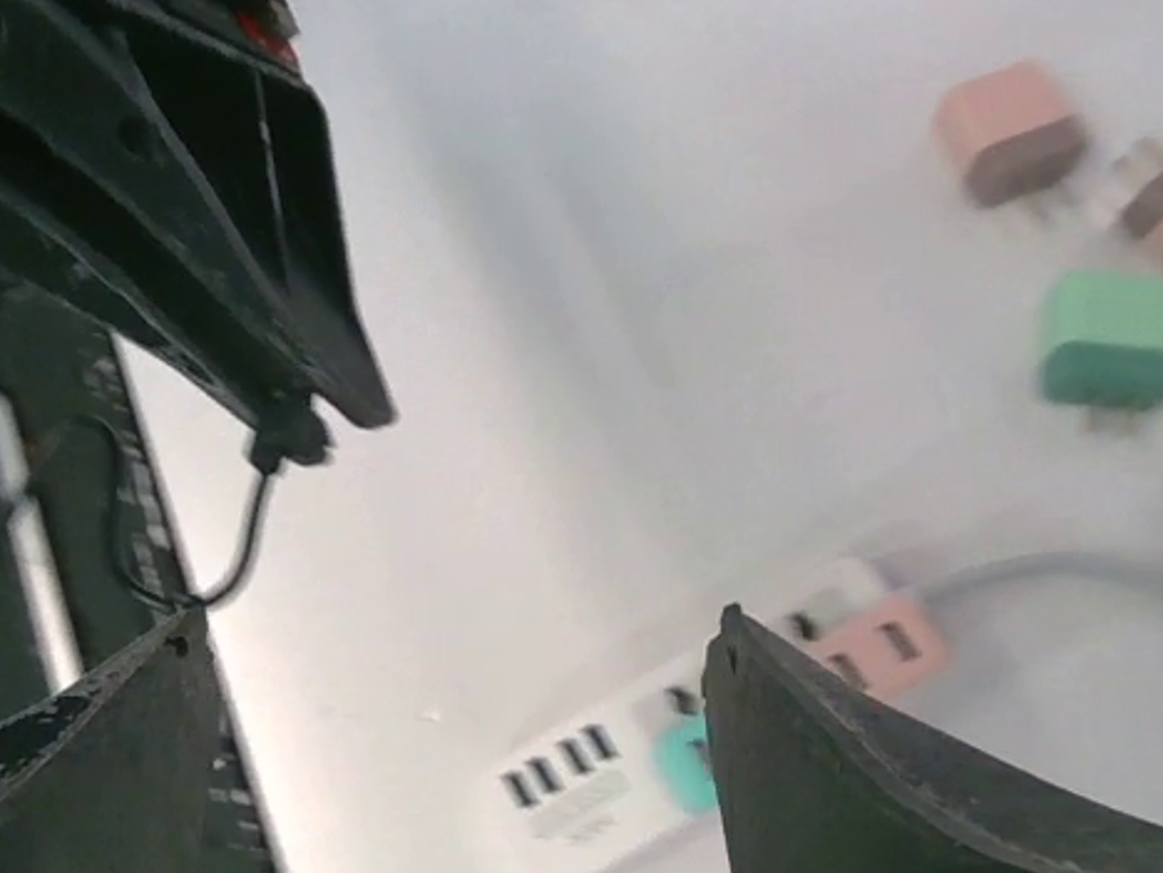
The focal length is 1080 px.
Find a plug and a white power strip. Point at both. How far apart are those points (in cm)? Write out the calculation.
Plug: at (1112, 314), depth ≈ 39.1 cm
White power strip: at (600, 787), depth ≈ 36.0 cm
Gap in the image plane ≈ 25.3 cm
Depth gap = 39.1 - 36.0 = 3.1 cm
Total distance = √(gap in the image plane² + depth gap²) = √(25.3² + 3.1²) = 25.5 cm
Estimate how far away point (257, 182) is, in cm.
22.9
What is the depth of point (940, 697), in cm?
38.4
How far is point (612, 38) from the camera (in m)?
0.482
